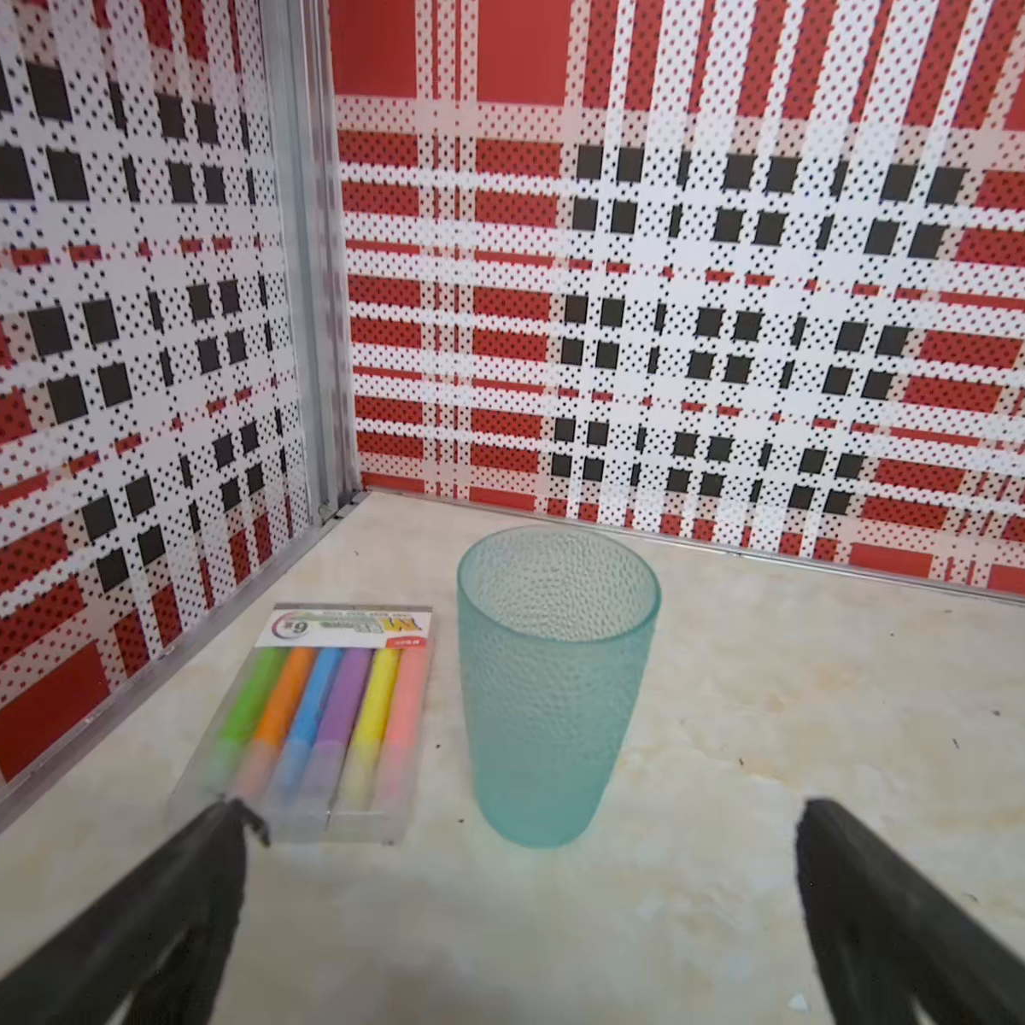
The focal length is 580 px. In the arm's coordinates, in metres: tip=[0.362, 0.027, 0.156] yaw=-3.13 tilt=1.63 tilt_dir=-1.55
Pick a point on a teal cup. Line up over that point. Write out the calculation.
Teal cup: pixel (581, 642)
Going straight down, the gripper lands: below the picture
Offset right in the picture ~ 0.023 m
Offset up in the picture ~ 0.092 m
Picture right, in the arm's axes = (cos(yaw), sin(yaw)) = (cos(-3.13), sin(-3.13)) = (-1.000, -0.012)
Picture up, in the arm's axes = (-sin(yaw), cos(yaw)) = (0.012, -1.000)
Move = offset right * picture right + offset up * picture up = 0.023 * (-1.000, -0.012) + 0.092 * (0.012, -1.000) = (-0.022, -0.092) m
New position = tip + move = (0.362, 0.027) + (-0.022, -0.092) = (0.340, -0.065) m
Distance to move = sqrt((-0.022)**2 + (-0.092)**2) = 0.095 m
Lined up before moving (within 0.02 m)? 0.095 >= 0.02, so no
